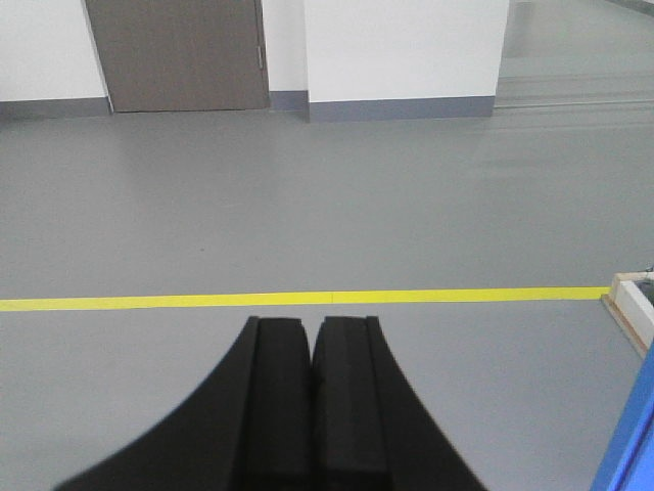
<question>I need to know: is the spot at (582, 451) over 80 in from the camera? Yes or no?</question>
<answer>No.</answer>
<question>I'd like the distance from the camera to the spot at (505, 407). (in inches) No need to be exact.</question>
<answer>44 in.</answer>
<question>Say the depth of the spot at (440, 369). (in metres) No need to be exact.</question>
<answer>1.22 m.</answer>
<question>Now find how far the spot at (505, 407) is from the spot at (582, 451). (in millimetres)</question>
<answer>164 mm.</answer>
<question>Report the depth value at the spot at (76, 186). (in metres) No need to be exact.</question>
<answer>2.18 m.</answer>
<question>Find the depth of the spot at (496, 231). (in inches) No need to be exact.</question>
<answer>68 in.</answer>
